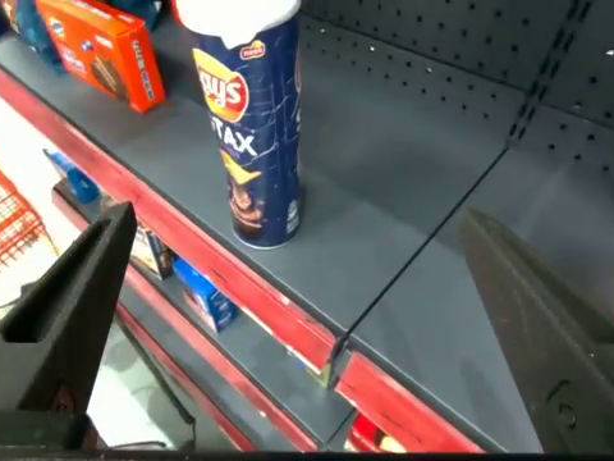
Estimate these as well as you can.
How much farther from the viewer is the point at [468, 68] than the point at [481, 263]? Answer in m. No need to be exact. 0.35 metres
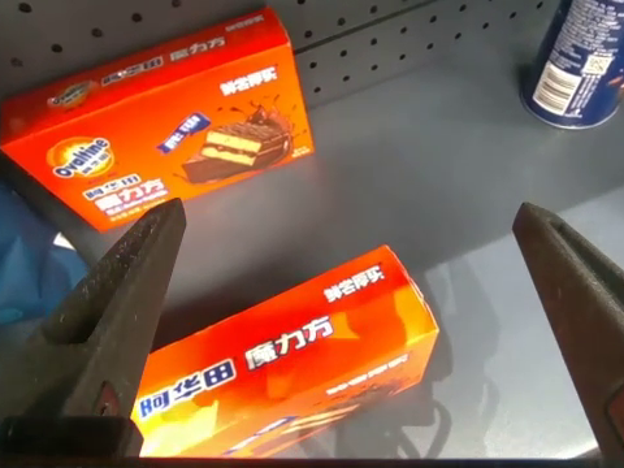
How much farther from the viewer is the point at [376, 440] than the point at [605, 436]? Answer in m. No need to be exact. 0.14 metres
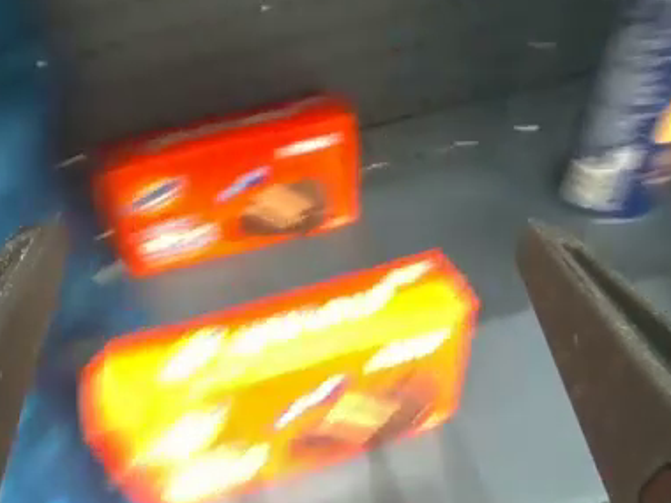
How much farther from the viewer is the point at [207, 267] than the point at [119, 34]? Answer in m. No need to be exact. 0.08 metres
